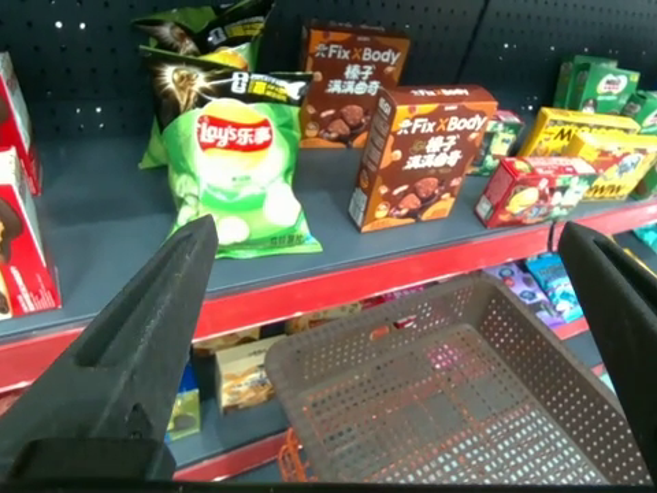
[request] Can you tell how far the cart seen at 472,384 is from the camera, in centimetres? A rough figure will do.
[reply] Roughly 60 centimetres from the viewpoint.
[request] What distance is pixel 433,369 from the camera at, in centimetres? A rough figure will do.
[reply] Somewhere near 61 centimetres.
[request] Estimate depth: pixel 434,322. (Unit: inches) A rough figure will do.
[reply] 25 inches or so.
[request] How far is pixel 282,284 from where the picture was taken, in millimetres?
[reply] That's 483 millimetres.
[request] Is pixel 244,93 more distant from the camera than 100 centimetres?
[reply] no
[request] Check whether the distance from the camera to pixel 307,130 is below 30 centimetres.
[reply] no
